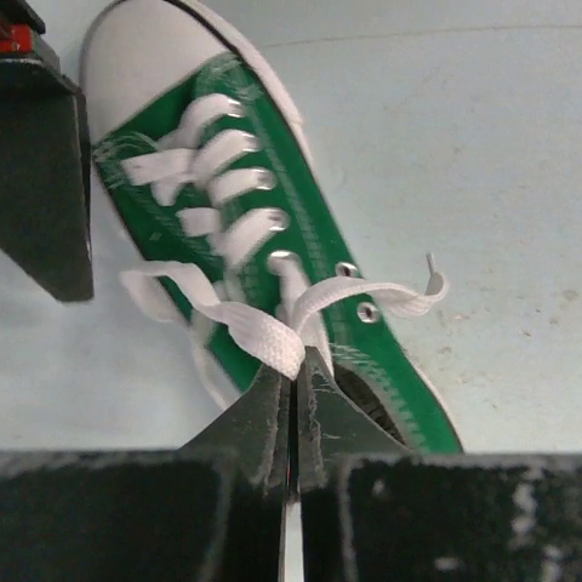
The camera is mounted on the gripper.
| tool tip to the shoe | 0.047 meters |
